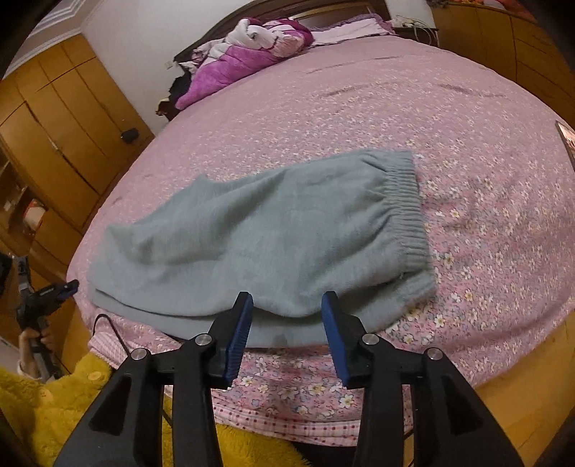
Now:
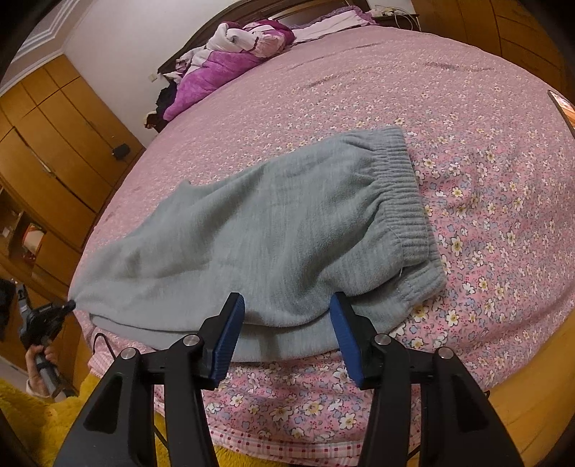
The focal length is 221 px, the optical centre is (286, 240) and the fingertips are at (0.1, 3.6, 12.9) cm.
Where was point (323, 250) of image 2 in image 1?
[336, 252]
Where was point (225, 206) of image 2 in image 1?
[245, 205]
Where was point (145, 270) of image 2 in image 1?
[157, 257]
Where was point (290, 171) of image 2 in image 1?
[310, 180]
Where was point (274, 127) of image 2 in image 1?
[292, 132]
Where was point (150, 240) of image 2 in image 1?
[165, 228]
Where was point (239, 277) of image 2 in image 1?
[255, 269]
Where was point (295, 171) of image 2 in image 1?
[315, 181]
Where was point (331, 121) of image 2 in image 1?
[347, 133]
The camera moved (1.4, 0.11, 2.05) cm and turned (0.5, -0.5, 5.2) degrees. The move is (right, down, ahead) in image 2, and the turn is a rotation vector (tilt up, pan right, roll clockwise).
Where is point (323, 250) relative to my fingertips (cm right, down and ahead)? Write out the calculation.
In image 1: (336, 252)
Lens distortion: small
With the camera's turn undone = (336, 252) rotated by (-0.5, 0.5, -5.2) degrees = (339, 249)
Shift in x = 339 - 323 = 16 px
Pixels from centre = 339 - 286 = 53 px
Depth = (focal length * move right - pixels from centre * move ahead) / shift = (221 * 1.4 - 53 * 2.05) / 16 = (309.4 - 108.65) / 16 = 200.75 / 16 = 12.5 cm
Right of the camera = (x - centre x) * depth / focal length = (323 - 286) * 12.5 / 221 = 2.1 cm
Down from the camera = (y - centre y) * depth / focal length = (250 - 240) * 12.5 / 221 = 0.6 cm
Offset = (right, down, depth) - fingertips = (2.1, 0.6, 12.5) - (0.1, 3.6, 12.9) = (2.0, -3.0, -0.4) cm
Between the fingers? no
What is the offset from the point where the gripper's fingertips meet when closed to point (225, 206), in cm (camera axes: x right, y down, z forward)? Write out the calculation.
In image 1: (245, 205)
Lens distortion: too large to triangulate
Depth by eye ~ 18.9 cm
Right of the camera ~ -5.5 cm
Down from the camera ~ -3.0 cm
Offset = (right, down, depth) - fingertips = (-5.5, -3.0, 18.9) - (0.1, 3.6, 12.9) = (-5.6, -6.6, 6.0) cm
Between the fingers? no
